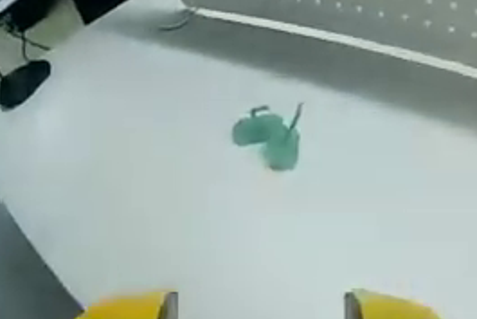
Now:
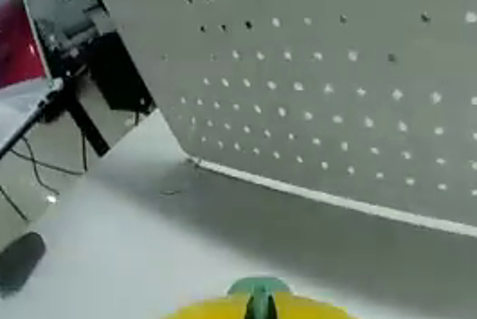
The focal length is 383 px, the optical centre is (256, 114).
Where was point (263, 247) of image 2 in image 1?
[246, 59]
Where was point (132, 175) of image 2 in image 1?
[136, 21]
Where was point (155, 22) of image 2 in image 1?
out of view
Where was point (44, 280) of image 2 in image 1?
[50, 96]
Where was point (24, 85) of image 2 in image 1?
out of view
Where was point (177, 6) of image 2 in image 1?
out of view
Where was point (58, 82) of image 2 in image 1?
out of view
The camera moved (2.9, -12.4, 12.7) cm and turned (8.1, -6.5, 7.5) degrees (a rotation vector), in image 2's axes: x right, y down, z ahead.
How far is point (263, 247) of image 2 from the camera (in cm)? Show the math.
In image 1: (246, 59)
Lens distortion: too large to triangulate
Depth ≈ 33.2 cm
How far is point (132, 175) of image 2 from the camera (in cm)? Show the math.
In image 1: (136, 21)
Lens distortion: too large to triangulate
Depth ≈ 50.8 cm
